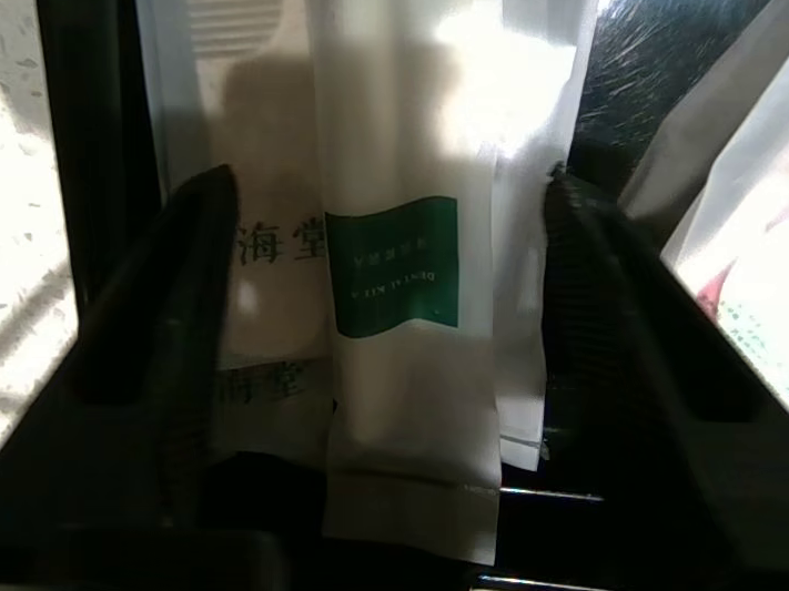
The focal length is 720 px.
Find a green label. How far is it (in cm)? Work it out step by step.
Position in the image: (394, 266)
Opposite edges: (331, 275), (457, 260)
Span in pixels = sqrt((457 - 331)^2 + (275 - 260)^2) = 127 px
Physical span ≈ 1.6 cm
Distance from the camera = focal length * physical span / span in pixels = 720 * 1.6 / 127 = 9.1 cm
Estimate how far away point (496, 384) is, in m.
0.107
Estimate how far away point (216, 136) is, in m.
0.098
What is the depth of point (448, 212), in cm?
9.0
